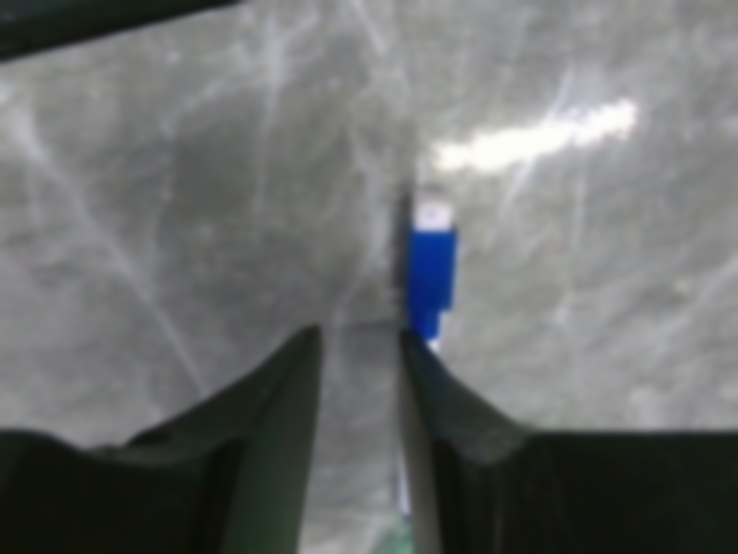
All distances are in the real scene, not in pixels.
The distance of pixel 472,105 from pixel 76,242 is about 11.3 cm.
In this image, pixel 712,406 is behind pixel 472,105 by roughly 3.7 cm.
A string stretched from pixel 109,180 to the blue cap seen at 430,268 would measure 8.8 cm.
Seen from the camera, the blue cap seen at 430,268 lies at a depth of 14.4 cm.
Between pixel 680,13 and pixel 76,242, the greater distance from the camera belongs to pixel 76,242.
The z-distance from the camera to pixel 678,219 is 14.7 cm.
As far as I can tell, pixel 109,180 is 14.3 cm from the camera.
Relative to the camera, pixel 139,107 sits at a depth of 13.6 cm.
